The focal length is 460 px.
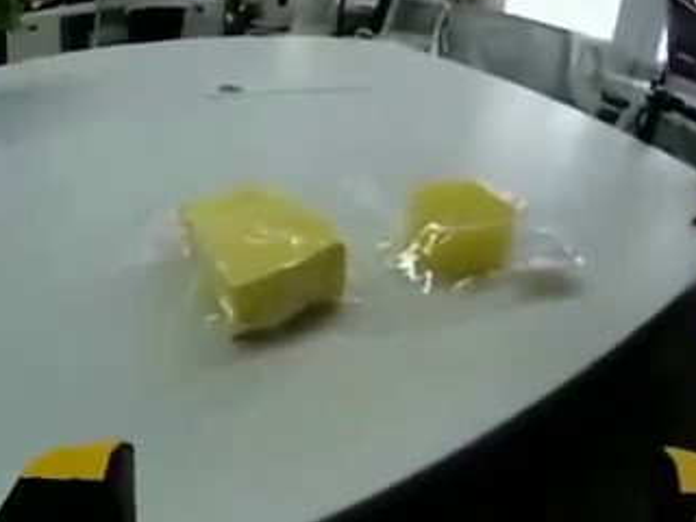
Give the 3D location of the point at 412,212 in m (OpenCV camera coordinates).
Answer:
(0.042, -0.032, 0.300)

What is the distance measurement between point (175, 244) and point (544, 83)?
1.58 meters

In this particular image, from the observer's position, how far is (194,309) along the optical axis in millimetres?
249

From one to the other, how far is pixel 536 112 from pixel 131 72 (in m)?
0.73

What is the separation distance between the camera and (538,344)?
0.25 metres

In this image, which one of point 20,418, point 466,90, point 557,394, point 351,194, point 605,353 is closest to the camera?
point 20,418

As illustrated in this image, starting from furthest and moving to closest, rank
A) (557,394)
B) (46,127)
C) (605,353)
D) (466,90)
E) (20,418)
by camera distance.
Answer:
(466,90) > (46,127) > (605,353) > (557,394) > (20,418)

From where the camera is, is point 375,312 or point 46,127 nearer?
point 375,312

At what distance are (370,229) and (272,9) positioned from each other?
277.2 centimetres

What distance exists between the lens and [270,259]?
228 millimetres

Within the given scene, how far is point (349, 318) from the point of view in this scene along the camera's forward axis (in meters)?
0.26

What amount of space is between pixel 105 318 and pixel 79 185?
0.604ft

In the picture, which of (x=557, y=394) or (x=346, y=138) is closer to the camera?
(x=557, y=394)

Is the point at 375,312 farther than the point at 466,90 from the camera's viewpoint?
No

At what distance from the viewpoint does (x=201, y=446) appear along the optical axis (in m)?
0.18

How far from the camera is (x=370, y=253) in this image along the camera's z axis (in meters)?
0.32

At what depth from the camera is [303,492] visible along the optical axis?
0.551 feet

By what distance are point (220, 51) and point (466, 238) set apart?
32.47 inches

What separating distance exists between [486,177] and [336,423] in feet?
1.09

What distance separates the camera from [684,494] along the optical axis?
0.07m

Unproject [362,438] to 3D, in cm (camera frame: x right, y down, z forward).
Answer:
(0.5, 7.8, 19.3)

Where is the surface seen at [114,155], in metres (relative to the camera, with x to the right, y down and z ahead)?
(-0.235, -0.101, 0.409)

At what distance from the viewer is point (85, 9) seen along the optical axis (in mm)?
2342
